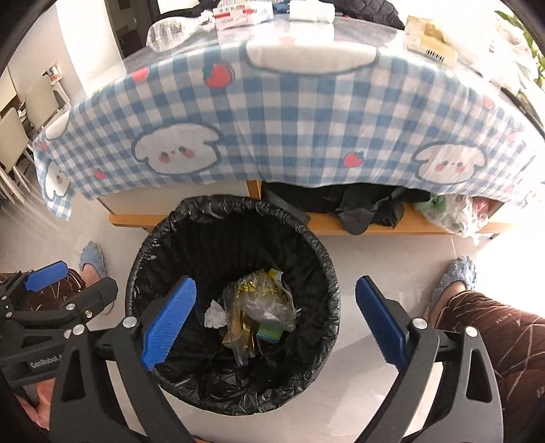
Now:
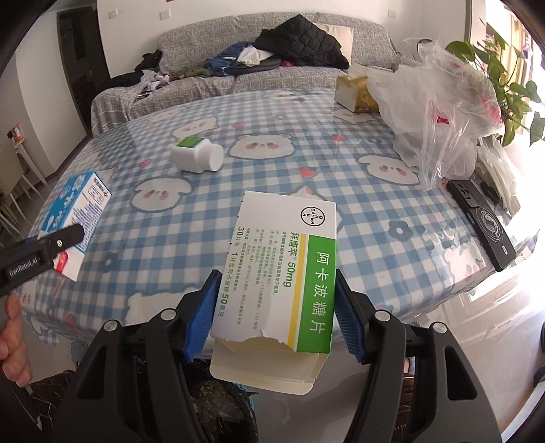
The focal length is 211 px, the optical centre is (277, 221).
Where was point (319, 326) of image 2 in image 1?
moved
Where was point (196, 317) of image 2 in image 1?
on the gripper
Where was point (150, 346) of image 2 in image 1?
on the gripper
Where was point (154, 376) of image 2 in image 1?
on the gripper
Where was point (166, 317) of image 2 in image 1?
on the gripper
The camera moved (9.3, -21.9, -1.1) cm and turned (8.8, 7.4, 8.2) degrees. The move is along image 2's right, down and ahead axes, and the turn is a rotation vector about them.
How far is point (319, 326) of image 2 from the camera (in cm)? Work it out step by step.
Same point in image 1: it moved, so can't triangulate
Estimated depth ≈ 8.8 cm
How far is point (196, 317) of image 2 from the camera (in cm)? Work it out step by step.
Same point in image 1: it moves with the camera, so can't triangulate
Estimated depth ≈ 7.3 cm
